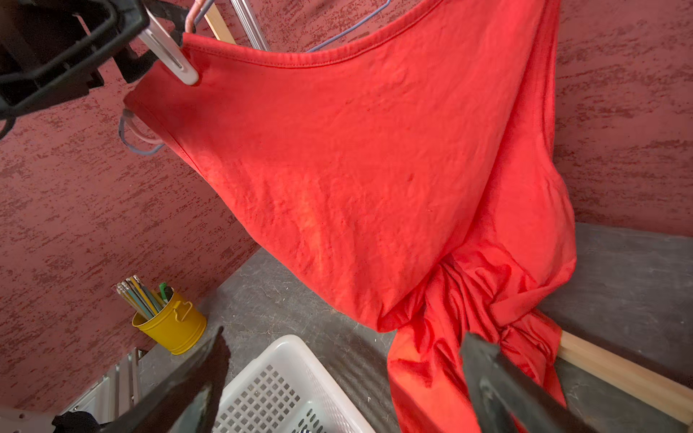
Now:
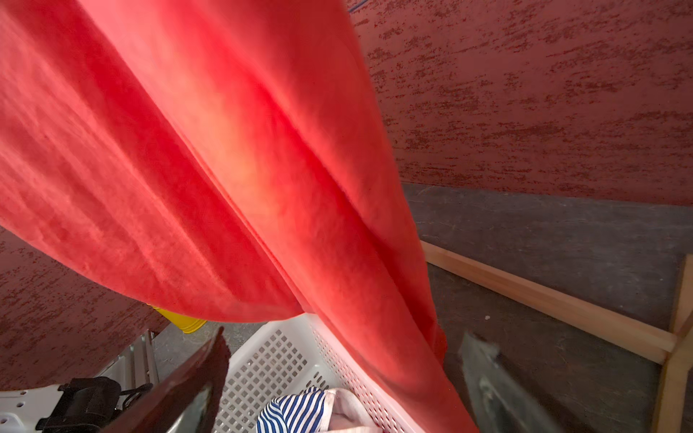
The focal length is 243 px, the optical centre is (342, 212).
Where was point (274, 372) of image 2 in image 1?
[264, 411]
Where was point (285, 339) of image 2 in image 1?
[276, 374]
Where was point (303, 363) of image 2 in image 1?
[296, 399]
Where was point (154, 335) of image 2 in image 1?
[142, 353]
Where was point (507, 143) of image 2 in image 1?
hidden
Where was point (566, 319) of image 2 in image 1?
[580, 364]
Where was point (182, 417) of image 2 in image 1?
on the gripper
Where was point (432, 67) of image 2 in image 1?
hidden
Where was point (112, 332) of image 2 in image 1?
[96, 351]
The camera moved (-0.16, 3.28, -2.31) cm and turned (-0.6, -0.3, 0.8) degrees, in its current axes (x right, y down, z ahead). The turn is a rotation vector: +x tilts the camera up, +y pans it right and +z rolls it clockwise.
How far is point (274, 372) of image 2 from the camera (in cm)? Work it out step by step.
Same point in image 1: (264, 411)
Lens distortion: small, but non-square pixels can throw off triangulation
Depth ≈ 37.3 cm
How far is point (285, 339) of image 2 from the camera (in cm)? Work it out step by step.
Same point in image 1: (276, 374)
Lens distortion: small, but non-square pixels can throw off triangulation
Depth ≈ 37.9 cm
